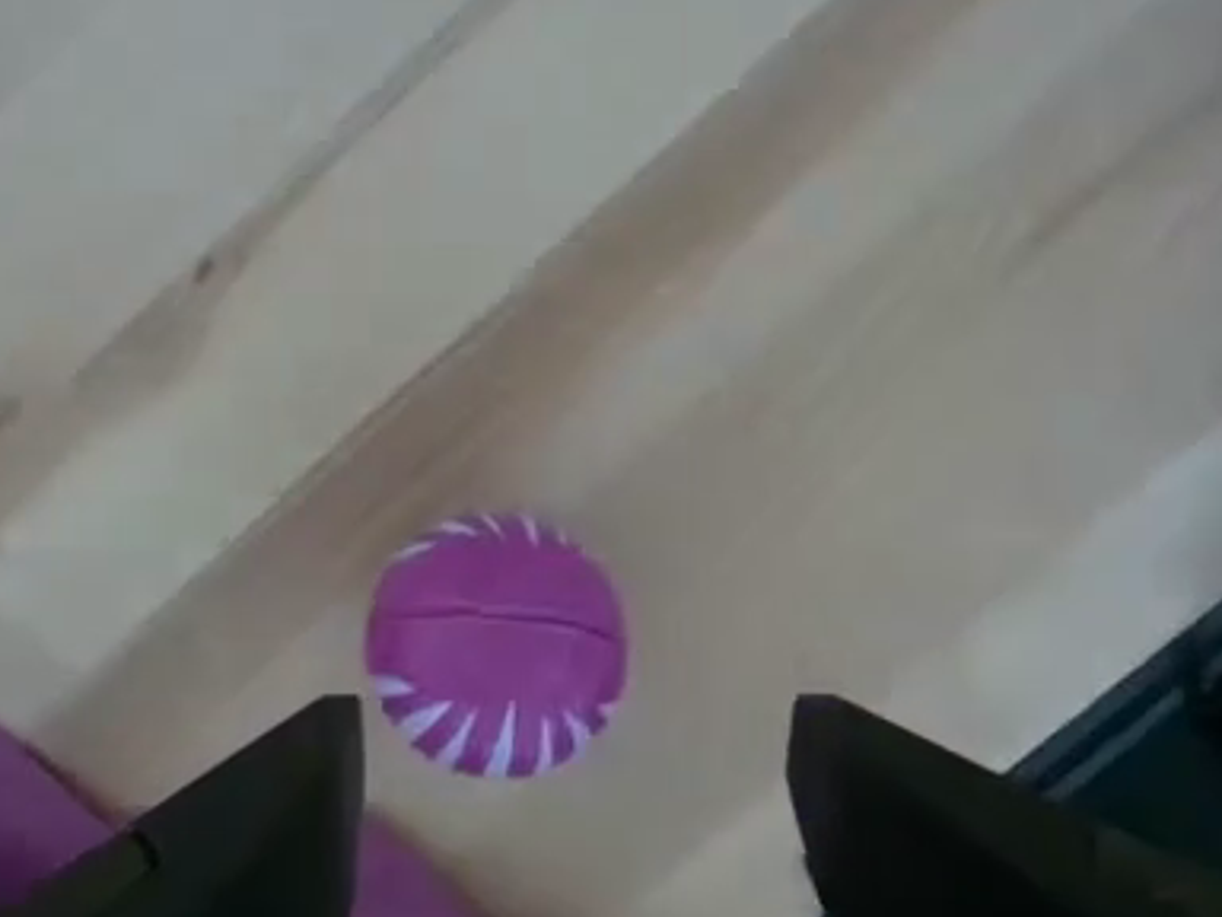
To fit around the small round red toy, the fingers should spread 52 mm.
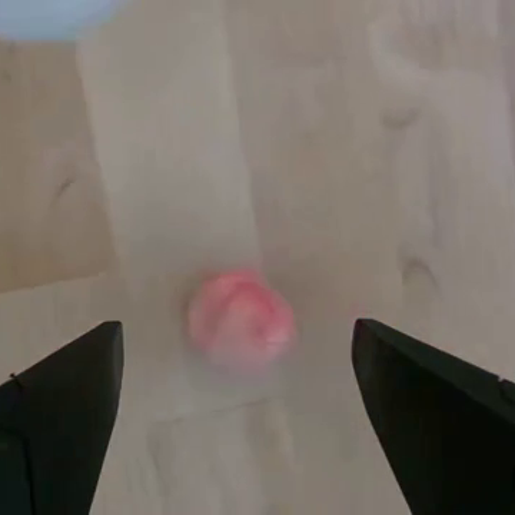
To fit around the small pink fruit, the fingers should spread 31 mm.
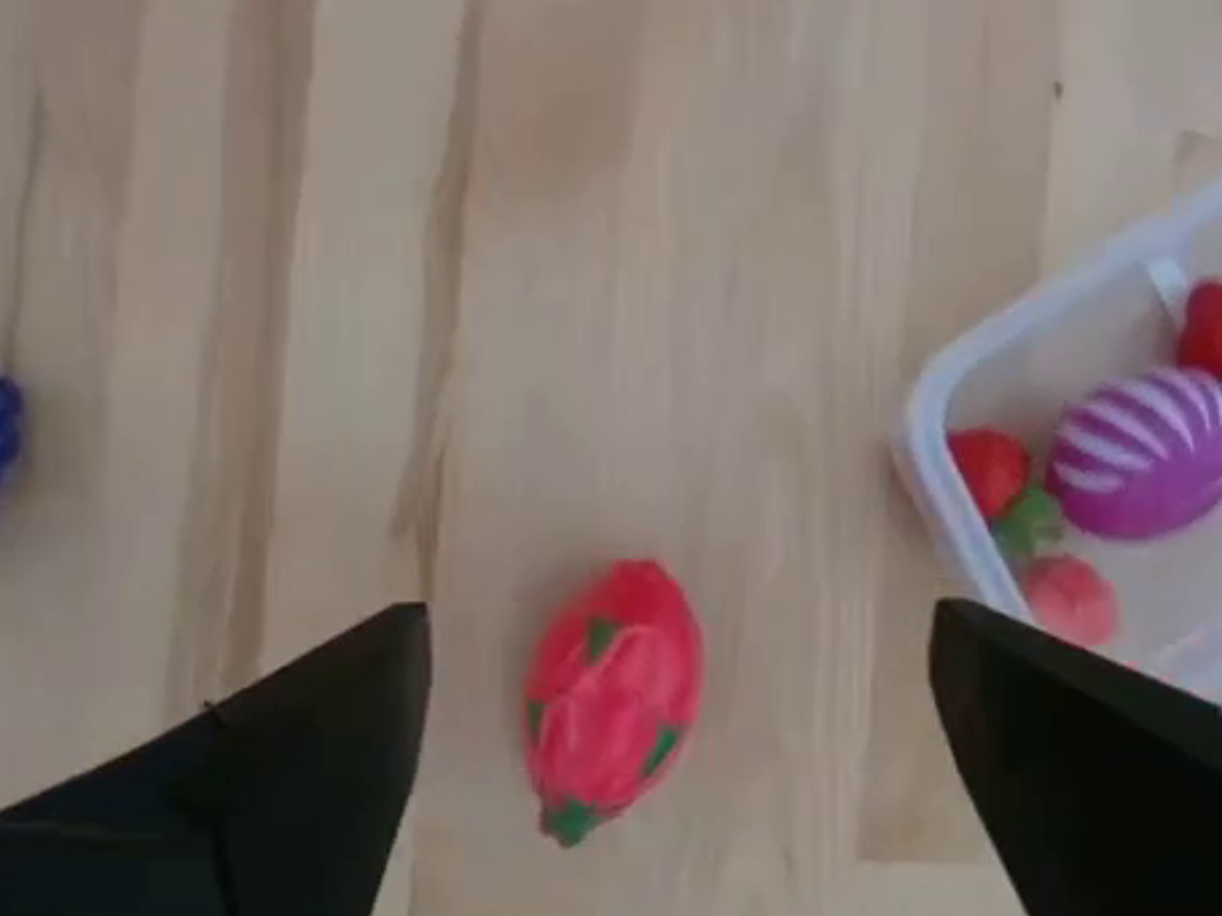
To fit around the red toy dragon fruit, the fingers should spread 45 mm.
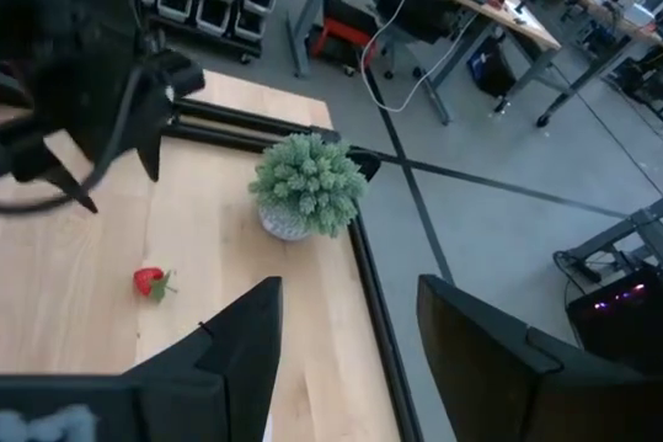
To fit around the red fruit, the fingers should spread 37 mm.
